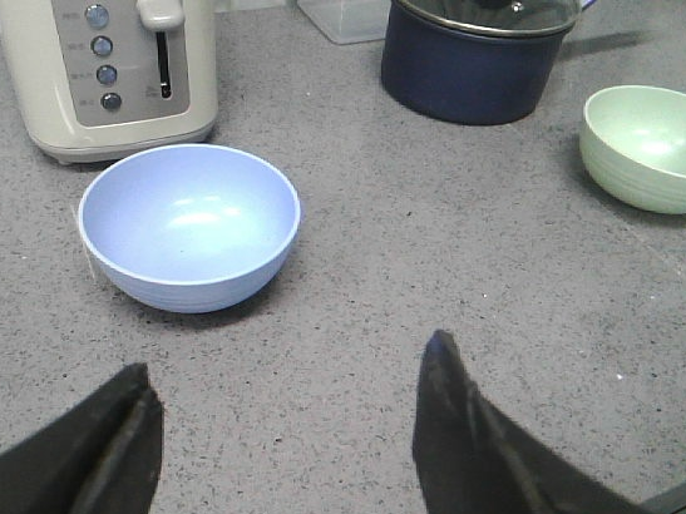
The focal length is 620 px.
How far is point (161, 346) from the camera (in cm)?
37.3
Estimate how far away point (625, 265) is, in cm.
44.8
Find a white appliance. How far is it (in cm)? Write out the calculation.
Pixel: (116, 75)
Opposite edges: (13, 81), (216, 81)
Apparent size = 216 - 13 = 203 px
Physical size ~ 14.4 cm
Depth = focal length * physical size / apparent size = 620 * 14.4 / 203 = 44.0 cm
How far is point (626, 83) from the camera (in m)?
0.644
